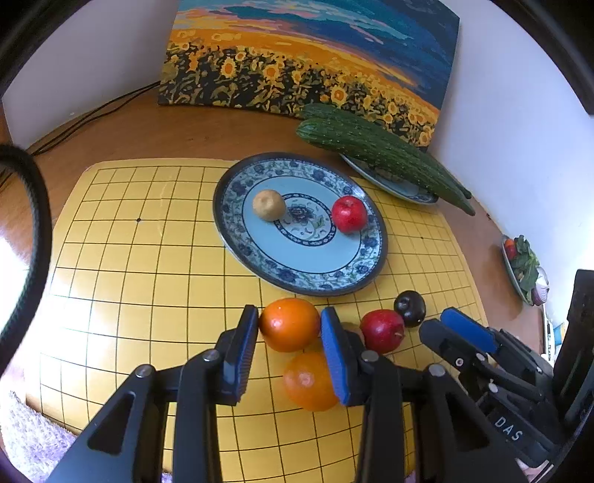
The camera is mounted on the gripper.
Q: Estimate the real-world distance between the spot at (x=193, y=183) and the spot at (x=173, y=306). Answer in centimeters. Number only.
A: 10.9
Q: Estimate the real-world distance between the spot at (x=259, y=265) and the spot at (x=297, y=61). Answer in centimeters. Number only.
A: 30.7
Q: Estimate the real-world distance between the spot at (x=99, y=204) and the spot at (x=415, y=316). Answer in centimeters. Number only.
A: 27.1
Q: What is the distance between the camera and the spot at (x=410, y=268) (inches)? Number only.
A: 7.8
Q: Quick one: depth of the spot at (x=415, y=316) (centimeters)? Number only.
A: 14.4
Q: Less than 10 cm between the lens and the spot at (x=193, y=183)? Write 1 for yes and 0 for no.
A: 0
